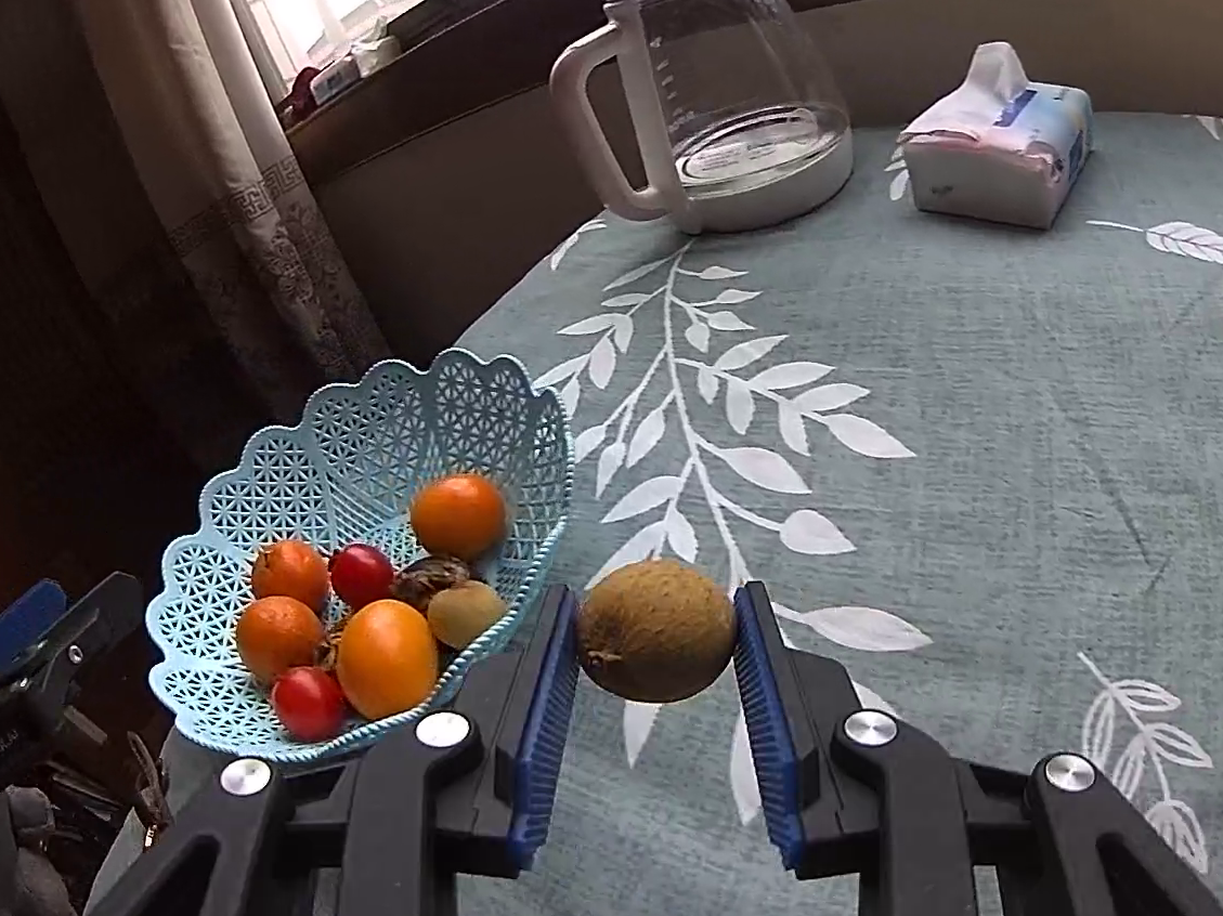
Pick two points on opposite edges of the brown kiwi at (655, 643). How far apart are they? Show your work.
Real size ≈ 2.6 cm
Endpoints: (651, 558), (659, 704)
Size in pixels = √((659 - 651)² + (704 - 558)²) = 146 px
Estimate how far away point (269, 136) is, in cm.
80.3
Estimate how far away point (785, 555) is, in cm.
23.4
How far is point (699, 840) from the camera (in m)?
0.167
